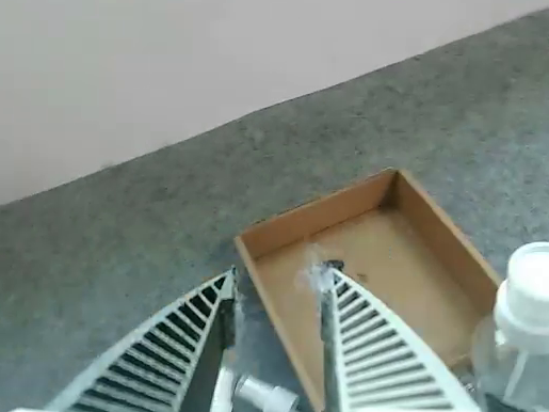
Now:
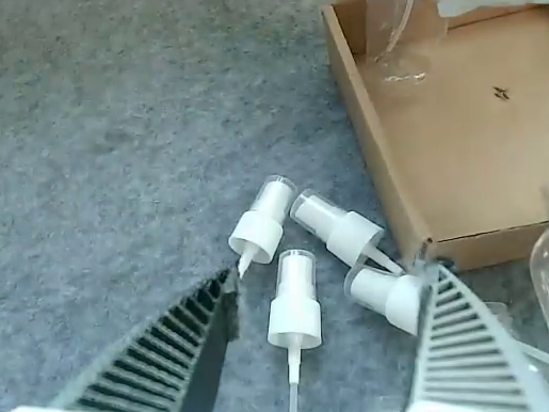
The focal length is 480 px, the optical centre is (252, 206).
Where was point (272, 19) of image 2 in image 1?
[200, 229]
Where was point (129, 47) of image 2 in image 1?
[95, 262]
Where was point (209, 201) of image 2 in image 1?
hidden
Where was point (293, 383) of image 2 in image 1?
out of view
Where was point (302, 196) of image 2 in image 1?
[242, 380]
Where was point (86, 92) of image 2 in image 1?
[66, 306]
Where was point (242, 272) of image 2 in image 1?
out of view
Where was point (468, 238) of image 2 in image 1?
hidden
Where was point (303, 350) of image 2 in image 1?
out of view
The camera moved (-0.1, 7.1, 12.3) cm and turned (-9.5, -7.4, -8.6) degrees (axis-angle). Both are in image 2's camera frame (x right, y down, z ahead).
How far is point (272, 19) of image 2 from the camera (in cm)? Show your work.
In image 1: (200, 229)
Lens distortion: small
Without the rotation = (200, 229) rotated by (9.5, 7.4, 8.6) degrees = (265, 146)
Shift in y = 146 - 19 = 127 px
Pixels from centre = 146 - 206 = -60 px
Depth = (focal length * move down - pixels from centre * move ahead) / shift = (480 * 7.1 - (-60) * 12.3) / 127 = (3408 - (-738)) / 127 = 4146 / 127 = 32.6 cm
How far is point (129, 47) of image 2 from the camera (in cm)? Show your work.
In image 1: (95, 262)
Lens distortion: small
Without the rotation = (95, 262) rotated by (9.5, 7.4, 8.6) degrees = (161, 163)
Shift in y = 163 - 47 = 116 px
Pixels from centre = 163 - 206 = -43 px
Depth = (focal length * move down - pixels from centre * move ahead) / shift = (480 * 7.1 - (-43) * 12.3) / 116 = (3408 - (-528.9)) / 116 = 3936.9 / 116 = 33.9 cm
